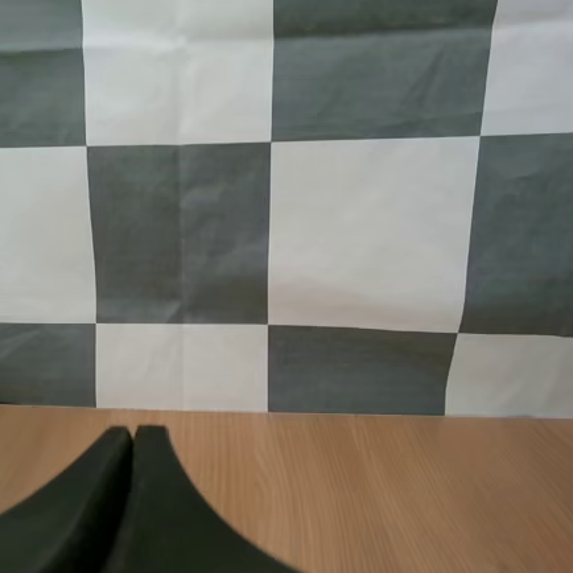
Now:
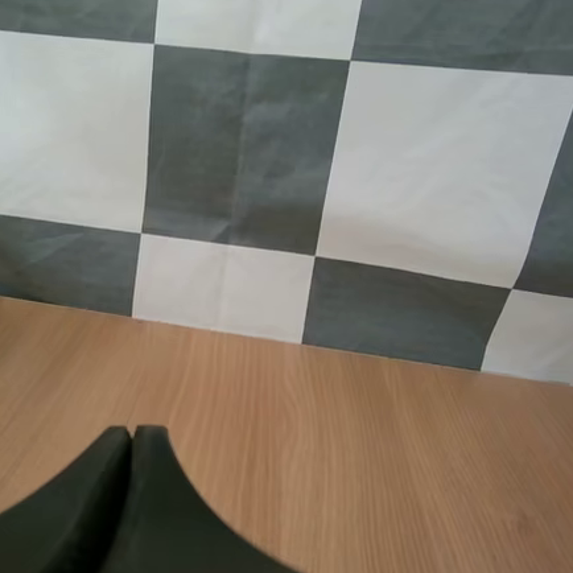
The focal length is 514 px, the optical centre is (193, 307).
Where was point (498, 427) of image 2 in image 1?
[468, 472]
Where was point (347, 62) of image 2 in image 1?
[268, 143]
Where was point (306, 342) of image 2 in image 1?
[273, 410]
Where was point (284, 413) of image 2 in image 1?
[256, 490]
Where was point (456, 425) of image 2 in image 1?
[427, 477]
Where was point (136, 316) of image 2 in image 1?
[100, 405]
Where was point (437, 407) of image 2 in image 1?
[407, 460]
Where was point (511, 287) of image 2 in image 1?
[457, 331]
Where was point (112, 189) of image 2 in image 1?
[63, 284]
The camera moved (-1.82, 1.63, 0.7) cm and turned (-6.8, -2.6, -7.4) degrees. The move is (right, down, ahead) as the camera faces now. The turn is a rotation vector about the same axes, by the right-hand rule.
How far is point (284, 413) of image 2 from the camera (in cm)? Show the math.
In image 1: (256, 490)
Lens distortion: small
With the camera's turn undone = (256, 490) rotated by (6.8, 2.6, 7.4) degrees = (258, 432)
Shift in x = 258 - 284 = -26 px
Pixels from centre = 258 - 193 = 65 px
Depth = (focal length × move right - pixels from centre × move ahead) / shift = (514 × (-1.82) - 65 × 0.7) / (-26) = (-935.48 - 45.5) / (-26) = -980.98 / (-26) = 37.7 cm
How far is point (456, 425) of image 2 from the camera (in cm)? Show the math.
In image 1: (427, 477)
Lens distortion: small
With the camera's turn undone = (427, 477) rotated by (6.8, 2.6, 7.4) degrees = (427, 444)
Shift in x = 427 - 456 = -29 px
Pixels from centre = 427 - 193 = 234 px
Depth = (focal length × move right - pixels from centre × move ahead) / shift = (514 × (-1.82) - 234 × 0.7) / (-29) = (-935.48 - 163.8) / (-29) = -1099.28 / (-29) = 37.9 cm
